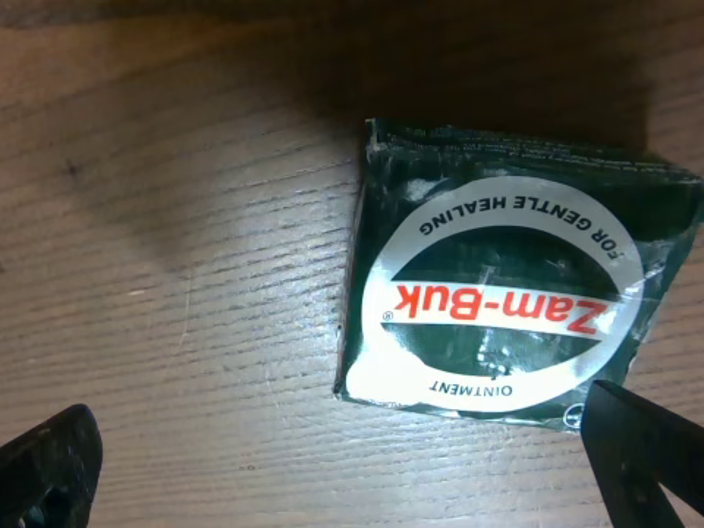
### Check the distance from my fingertips to the teal packet at column 525, row 233. Answer in a sentence.
The teal packet at column 525, row 233 sits 56 mm from the gripper's fingertips.

